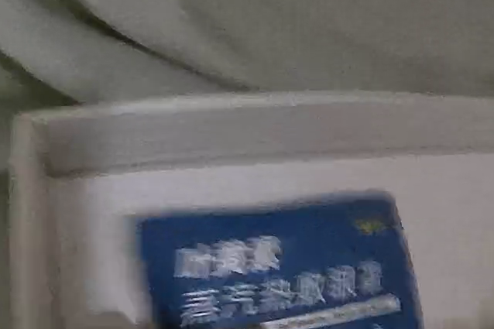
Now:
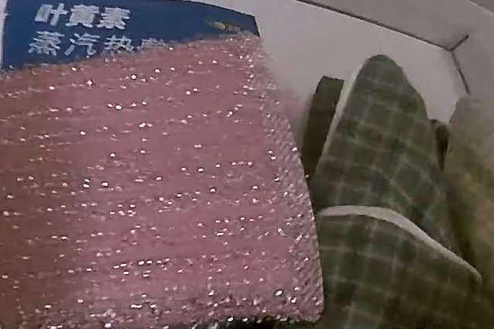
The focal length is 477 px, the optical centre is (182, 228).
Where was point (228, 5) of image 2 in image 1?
[364, 192]
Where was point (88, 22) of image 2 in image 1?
[239, 266]
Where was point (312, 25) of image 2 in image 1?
[441, 181]
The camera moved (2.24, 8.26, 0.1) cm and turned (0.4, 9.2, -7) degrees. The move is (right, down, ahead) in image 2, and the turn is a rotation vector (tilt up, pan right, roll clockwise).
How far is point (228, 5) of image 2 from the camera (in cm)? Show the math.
Same point in image 1: (364, 192)
Lens distortion: too large to triangulate
Depth ≈ 17.8 cm
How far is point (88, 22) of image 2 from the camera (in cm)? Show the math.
Same point in image 1: (239, 266)
Lens distortion: too large to triangulate
Depth ≈ 15.1 cm
